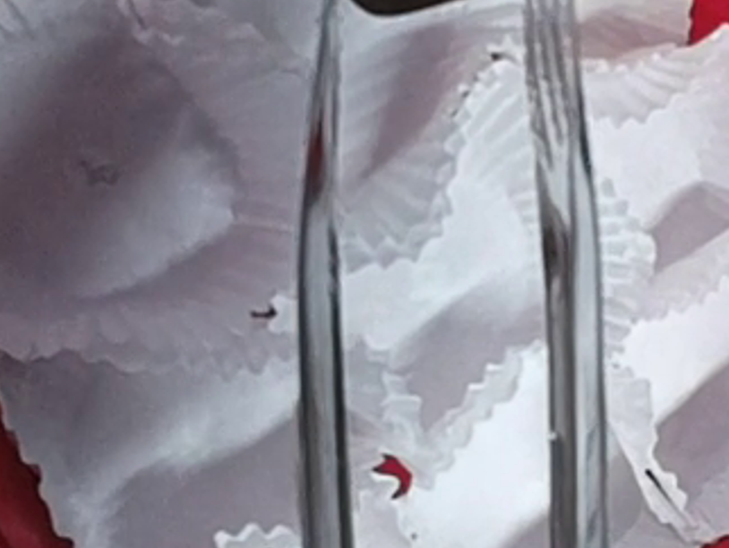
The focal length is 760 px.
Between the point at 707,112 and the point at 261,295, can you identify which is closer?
the point at 261,295

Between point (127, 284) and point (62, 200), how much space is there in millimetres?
20

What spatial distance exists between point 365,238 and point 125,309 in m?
0.046

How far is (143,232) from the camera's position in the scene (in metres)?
0.141

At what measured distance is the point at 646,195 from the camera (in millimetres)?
166

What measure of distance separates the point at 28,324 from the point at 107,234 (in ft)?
0.074

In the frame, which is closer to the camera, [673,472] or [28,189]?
[28,189]

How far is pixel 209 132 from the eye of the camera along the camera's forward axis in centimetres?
14.1

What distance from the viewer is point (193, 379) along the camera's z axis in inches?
5.38

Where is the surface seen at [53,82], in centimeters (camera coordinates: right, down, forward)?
(-5.6, -3.3, 12.6)

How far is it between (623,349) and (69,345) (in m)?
0.115

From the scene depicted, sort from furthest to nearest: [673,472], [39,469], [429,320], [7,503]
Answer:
[673,472]
[429,320]
[39,469]
[7,503]

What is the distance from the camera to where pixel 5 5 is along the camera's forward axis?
0.378 feet

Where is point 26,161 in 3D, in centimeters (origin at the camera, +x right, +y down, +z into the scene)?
(-6.1, -1.9, 12.8)

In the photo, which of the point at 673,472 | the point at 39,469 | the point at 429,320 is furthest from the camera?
the point at 673,472

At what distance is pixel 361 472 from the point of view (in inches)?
5.71

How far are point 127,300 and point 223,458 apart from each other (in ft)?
0.112

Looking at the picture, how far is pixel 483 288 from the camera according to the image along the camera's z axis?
0.508 ft

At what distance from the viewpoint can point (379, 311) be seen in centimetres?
14.3

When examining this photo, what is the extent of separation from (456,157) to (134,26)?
0.066 meters

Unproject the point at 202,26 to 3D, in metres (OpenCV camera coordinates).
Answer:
(-0.030, -0.044, 0.131)

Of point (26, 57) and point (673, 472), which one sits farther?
point (673, 472)

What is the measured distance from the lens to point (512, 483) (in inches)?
6.37
